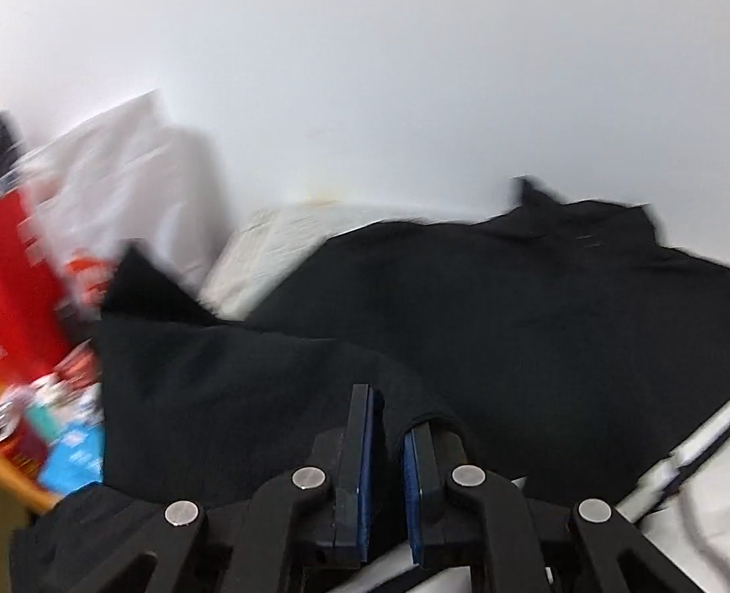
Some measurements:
- what's the real distance the surface at 468,216 to the surface at 415,235
[cm] No need to be exact.
- 12 cm
- Is it the surface at 359,84 or the black sleeve located at 231,363 that's farther from the camera?
- the surface at 359,84
- Please tell me the depth of the surface at 483,221 as seen from the camera. [cm] No need to be exact.
- 44 cm
